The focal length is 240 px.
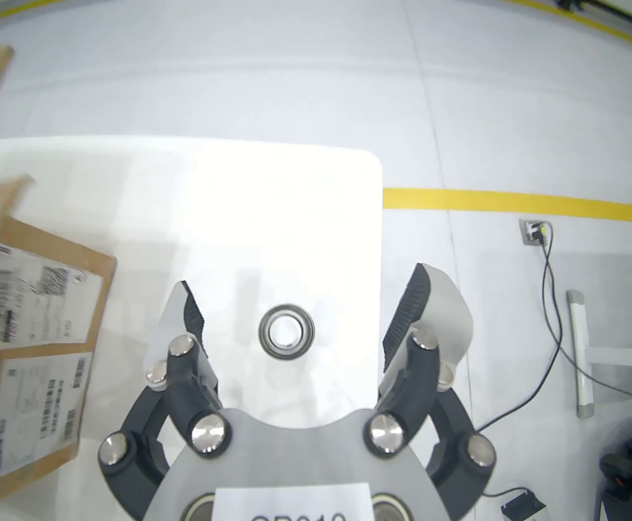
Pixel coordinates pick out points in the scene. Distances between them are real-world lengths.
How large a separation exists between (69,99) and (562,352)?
95.91 inches

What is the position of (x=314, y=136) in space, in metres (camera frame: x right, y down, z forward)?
(0.041, -0.549, 1.030)

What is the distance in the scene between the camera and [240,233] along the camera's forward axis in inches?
11.47

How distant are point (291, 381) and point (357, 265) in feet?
0.482

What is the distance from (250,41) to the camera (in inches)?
45.72

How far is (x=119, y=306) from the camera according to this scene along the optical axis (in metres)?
0.273

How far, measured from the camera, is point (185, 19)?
1203 millimetres

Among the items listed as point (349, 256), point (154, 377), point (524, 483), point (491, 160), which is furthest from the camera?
point (491, 160)

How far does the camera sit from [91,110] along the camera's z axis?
42.27 inches

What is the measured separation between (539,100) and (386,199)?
111.0 cm

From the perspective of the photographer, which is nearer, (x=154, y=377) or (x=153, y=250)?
(x=154, y=377)

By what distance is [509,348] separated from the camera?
31.58 inches

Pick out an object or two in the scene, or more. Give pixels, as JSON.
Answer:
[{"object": "steel bearing ring", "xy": [287, 332]}]

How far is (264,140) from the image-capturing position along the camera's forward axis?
1025mm

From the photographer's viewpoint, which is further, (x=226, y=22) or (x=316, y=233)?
(x=226, y=22)

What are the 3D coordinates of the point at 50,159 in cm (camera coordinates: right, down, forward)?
(-36.1, -14.9, 31.7)

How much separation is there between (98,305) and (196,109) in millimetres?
1134

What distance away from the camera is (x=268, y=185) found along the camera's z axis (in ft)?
1.004
